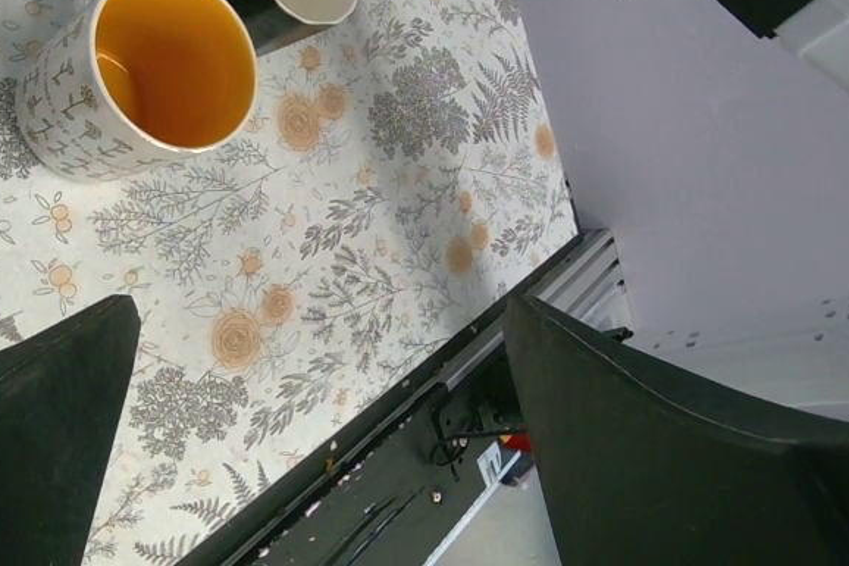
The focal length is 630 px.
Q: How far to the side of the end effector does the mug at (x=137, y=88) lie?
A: The off-center distance of the mug at (x=137, y=88) from the gripper centerline is 11.9 cm left.
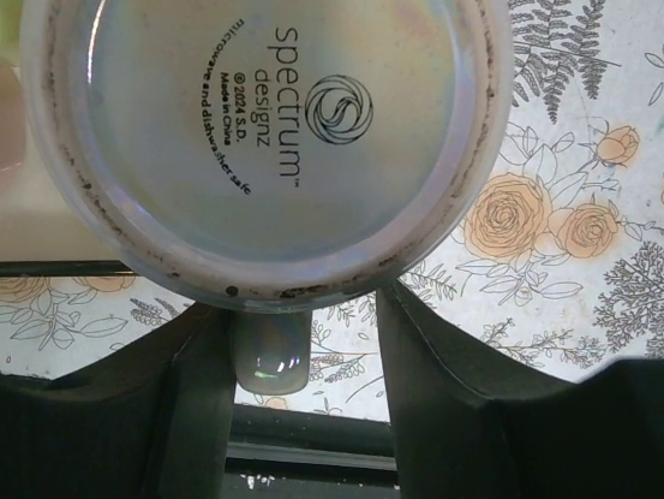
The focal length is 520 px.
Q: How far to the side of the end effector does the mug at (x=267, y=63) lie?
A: The off-center distance of the mug at (x=267, y=63) from the gripper centerline is 0.6 cm left.
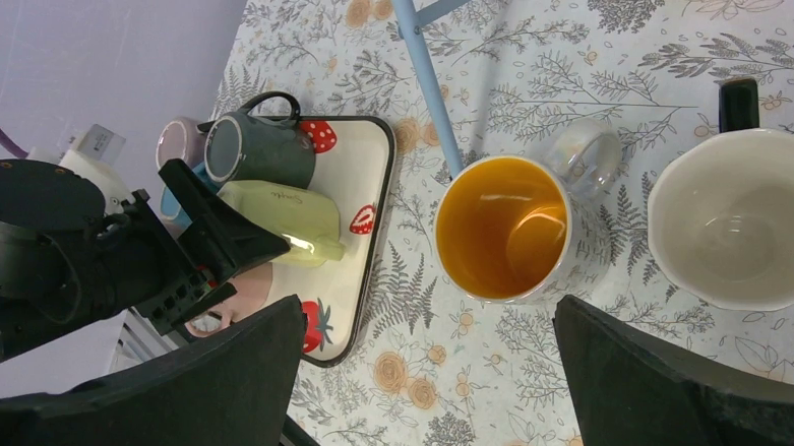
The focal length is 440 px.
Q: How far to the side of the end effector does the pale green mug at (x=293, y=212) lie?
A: The off-center distance of the pale green mug at (x=293, y=212) from the gripper centerline is 13.6 cm left.
